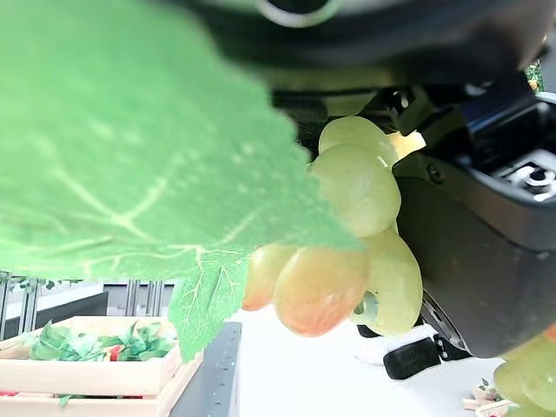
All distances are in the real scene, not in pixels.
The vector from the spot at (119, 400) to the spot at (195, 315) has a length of 59.0 cm.
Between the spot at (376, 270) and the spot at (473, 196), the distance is 3.3 cm.
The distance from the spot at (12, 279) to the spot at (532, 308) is 143.5 cm.
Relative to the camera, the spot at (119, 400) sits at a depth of 49.7 cm.
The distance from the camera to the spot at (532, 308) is 6.5 cm.
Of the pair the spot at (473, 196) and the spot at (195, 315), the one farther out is the spot at (195, 315).
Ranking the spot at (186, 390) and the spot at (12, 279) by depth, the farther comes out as the spot at (12, 279).
